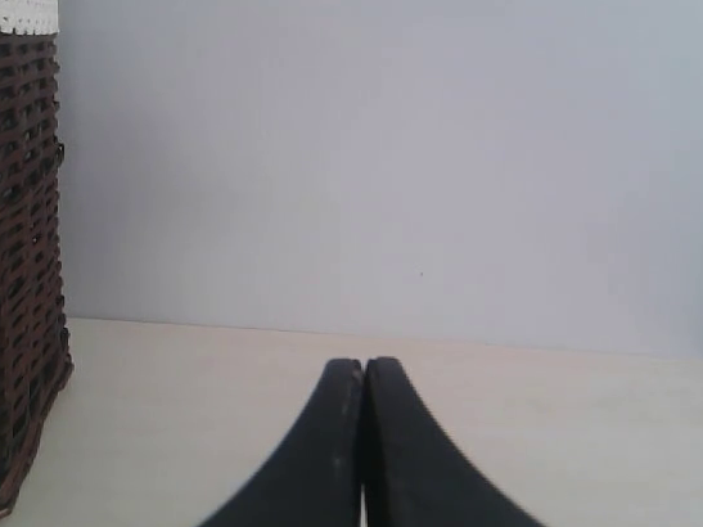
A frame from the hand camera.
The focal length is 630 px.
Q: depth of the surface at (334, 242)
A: 649 millimeters
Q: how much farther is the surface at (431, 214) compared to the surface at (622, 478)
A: 135 millimeters
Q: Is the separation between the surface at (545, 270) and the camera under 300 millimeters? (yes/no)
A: no
